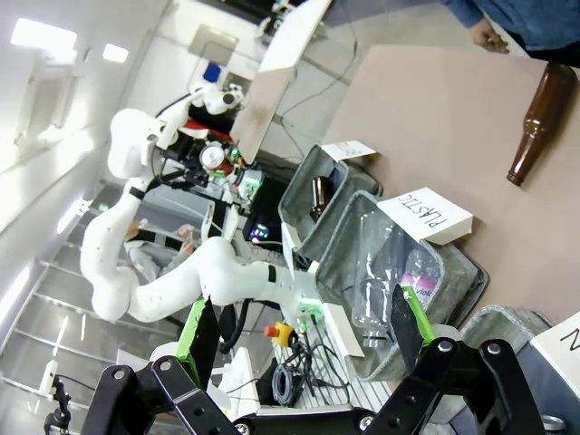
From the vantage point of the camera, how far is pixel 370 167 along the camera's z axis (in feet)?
2.481

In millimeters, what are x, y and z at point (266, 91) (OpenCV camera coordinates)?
(-156, -882, 2085)

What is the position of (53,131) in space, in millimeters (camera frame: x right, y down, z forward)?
(-2297, -897, 2536)

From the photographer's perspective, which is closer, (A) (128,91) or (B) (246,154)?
(B) (246,154)

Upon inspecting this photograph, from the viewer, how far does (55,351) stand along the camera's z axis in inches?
111.59

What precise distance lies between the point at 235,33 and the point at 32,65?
3785 millimetres

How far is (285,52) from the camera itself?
6.633 ft

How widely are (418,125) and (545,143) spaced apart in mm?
315

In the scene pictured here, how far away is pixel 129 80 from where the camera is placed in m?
4.288

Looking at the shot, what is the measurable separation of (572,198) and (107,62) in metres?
4.296

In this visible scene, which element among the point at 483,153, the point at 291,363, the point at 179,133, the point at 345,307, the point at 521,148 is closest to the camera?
the point at 521,148

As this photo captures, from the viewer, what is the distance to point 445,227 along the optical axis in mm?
422

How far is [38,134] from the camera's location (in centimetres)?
225.7

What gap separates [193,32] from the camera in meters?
4.582

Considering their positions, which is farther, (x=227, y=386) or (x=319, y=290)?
(x=227, y=386)

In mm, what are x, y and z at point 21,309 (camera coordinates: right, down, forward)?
(-3019, 954, 2744)

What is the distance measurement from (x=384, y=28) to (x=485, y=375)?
319.4 centimetres

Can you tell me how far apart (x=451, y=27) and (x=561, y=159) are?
6.682 ft

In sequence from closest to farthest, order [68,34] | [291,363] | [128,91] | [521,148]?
[521,148] < [291,363] < [68,34] < [128,91]

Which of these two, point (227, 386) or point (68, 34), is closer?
point (227, 386)

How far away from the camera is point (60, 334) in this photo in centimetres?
295.7

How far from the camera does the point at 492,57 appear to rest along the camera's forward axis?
18.64 inches

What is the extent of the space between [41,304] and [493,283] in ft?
13.750
